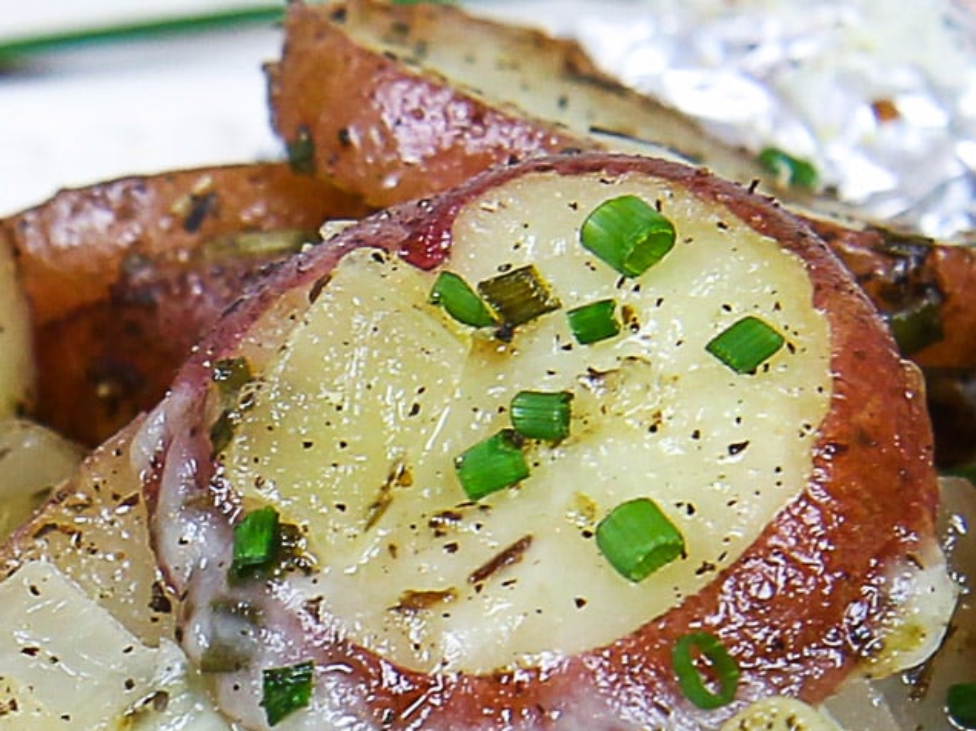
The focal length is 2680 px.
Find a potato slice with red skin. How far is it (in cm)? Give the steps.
Pixel: (624, 678)
Edges: (175, 585), (932, 493)
Size in pixels = √((932 − 175)² + (585 − 493)²) = 763 px
Physical size ≈ 4.5 cm
Distance = focal length × physical size ÷ size in pixels = 2680 × 4.5 ÷ 763 = 15.8 cm
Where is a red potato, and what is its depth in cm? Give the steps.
Pixel: (527, 561)
Edges: (152, 524), (927, 450)
Size in pixels = √((927 − 152)² + (524 − 450)²) = 779 px
Physical size ≈ 4.7 cm
Distance = focal length × physical size ÷ size in pixels = 2680 × 4.7 ÷ 779 = 16.2 cm
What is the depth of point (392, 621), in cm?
15.8
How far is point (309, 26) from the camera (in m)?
0.209
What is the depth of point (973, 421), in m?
0.204
